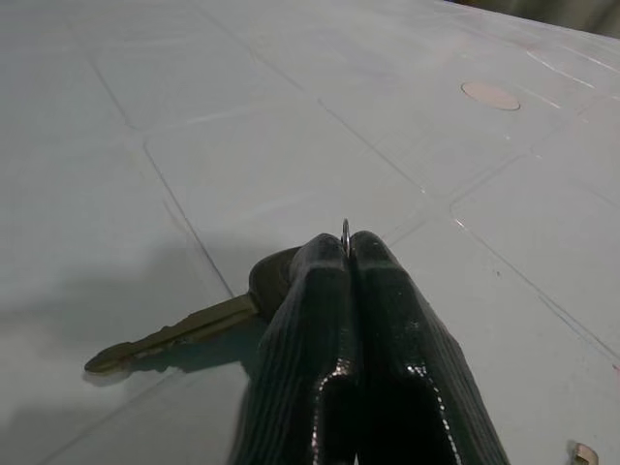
Q: What's the straight distance from the white table at (243,116) over to the dark-headed key at (183,330)?
A: About 139 mm apart.
Q: How far away does the white table at (243,116) sit from the point where this was shot?
A: Around 215 mm.
Q: What distance separates the dark-headed key at (183,330) from the camera?
A: 108 mm.
Q: Could you estimate how far the surface at (224,178) is from the camera?
A: I'd say 171 mm.
Q: How far is the surface at (196,403) from where the picture was taken?
A: 98 mm or so.
